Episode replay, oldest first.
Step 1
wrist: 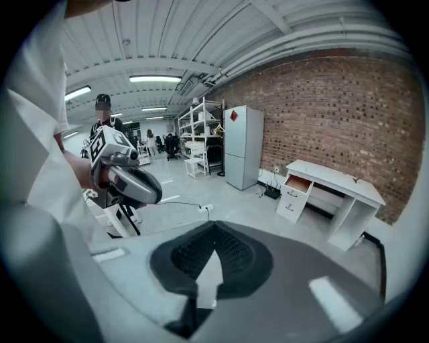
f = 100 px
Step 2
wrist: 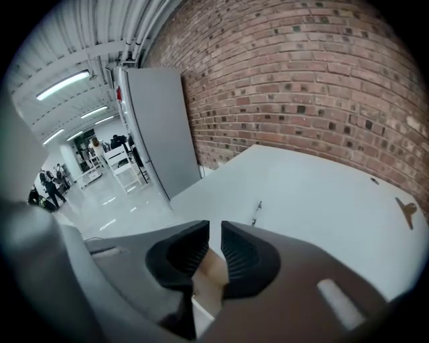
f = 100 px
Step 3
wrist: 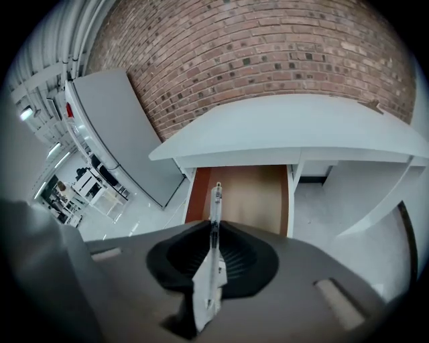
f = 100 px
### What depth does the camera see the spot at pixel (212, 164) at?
The spot at pixel (212, 164) has a depth from the camera of 0.8 feet.

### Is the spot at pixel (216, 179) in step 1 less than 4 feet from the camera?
no

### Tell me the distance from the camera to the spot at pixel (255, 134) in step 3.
The distance between the lens and the spot at pixel (255, 134) in step 3 is 0.6 feet.

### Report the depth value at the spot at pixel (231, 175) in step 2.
The camera is separated from the spot at pixel (231, 175) in step 2 by 1.2 feet.

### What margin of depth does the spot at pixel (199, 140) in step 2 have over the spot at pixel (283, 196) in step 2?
Relative to the spot at pixel (283, 196) in step 2, the spot at pixel (199, 140) in step 2 is further back by 2.9 feet.

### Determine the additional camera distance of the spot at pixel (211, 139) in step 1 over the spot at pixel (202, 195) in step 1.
The additional distance from the camera to the spot at pixel (211, 139) in step 1, beyond the spot at pixel (202, 195) in step 1, is 2.5 feet.

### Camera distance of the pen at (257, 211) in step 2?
From where the picture was taken, the pen at (257, 211) in step 2 is about 0.8 feet away.

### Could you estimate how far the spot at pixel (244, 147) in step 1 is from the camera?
The distance from the camera to the spot at pixel (244, 147) in step 1 is 5.4 feet.

